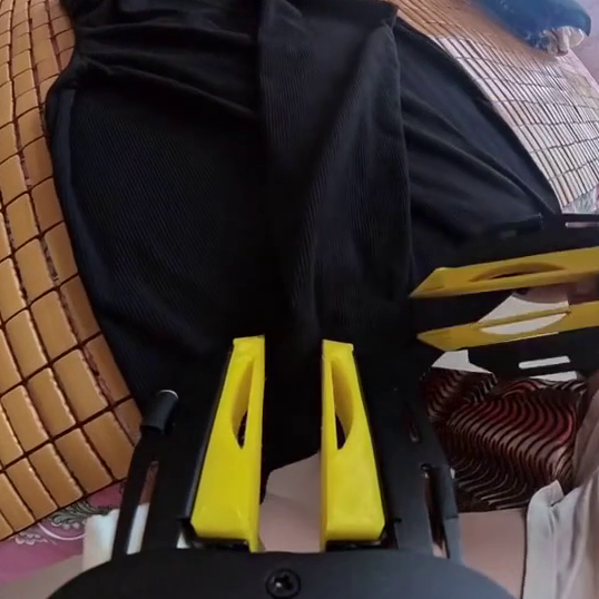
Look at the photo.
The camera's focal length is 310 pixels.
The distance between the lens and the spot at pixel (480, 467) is 0.34 m.
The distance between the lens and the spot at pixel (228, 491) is 0.06 m.
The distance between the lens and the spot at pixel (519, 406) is 0.36 m.
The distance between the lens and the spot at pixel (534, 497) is 0.22 m.
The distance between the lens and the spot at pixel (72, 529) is 0.15 m.
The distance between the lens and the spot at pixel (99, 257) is 0.17 m.
